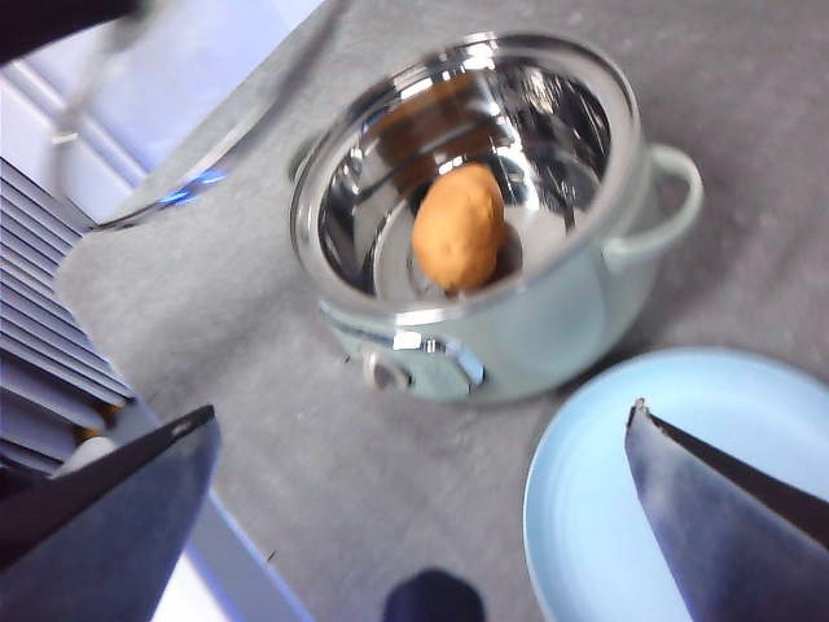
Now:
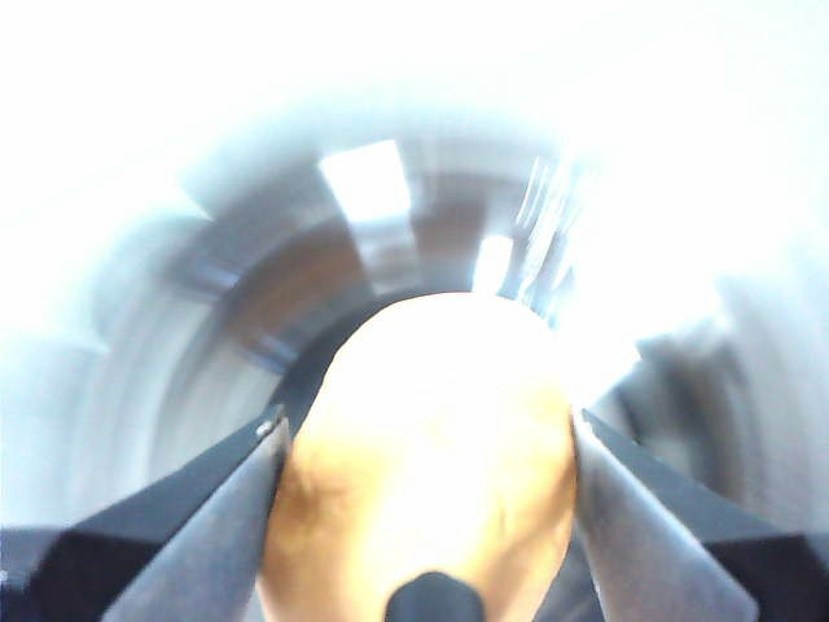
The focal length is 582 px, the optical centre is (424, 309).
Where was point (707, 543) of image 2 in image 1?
on the gripper
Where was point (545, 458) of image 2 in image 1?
moved
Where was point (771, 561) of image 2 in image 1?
on the gripper
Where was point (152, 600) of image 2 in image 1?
on the gripper
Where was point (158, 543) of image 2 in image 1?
on the gripper
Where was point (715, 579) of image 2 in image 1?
on the gripper
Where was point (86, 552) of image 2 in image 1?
on the gripper
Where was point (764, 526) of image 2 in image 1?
on the gripper
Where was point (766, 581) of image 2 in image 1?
on the gripper
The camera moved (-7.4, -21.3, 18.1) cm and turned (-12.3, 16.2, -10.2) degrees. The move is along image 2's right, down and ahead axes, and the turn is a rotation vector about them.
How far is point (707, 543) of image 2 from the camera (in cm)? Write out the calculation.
Same point in image 1: it moves with the camera, so can't triangulate
Depth ≈ 7.9 cm
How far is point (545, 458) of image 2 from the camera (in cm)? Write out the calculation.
Same point in image 1: it moved, so can't triangulate
Depth ≈ 10.9 cm
